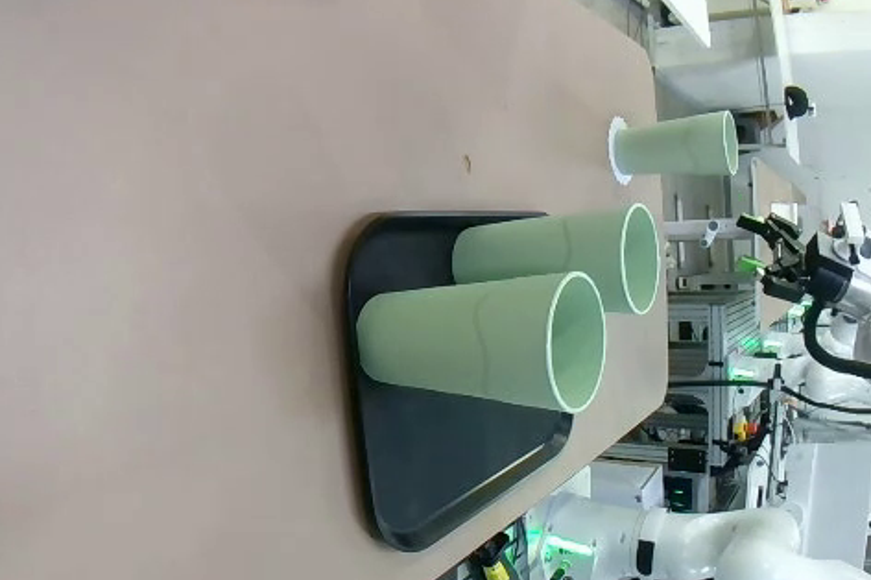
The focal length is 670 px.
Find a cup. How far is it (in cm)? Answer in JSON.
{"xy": [613, 246], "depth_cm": 47.0}
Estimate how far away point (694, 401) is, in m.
2.590
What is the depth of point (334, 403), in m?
0.448
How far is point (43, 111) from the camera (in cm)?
24.7
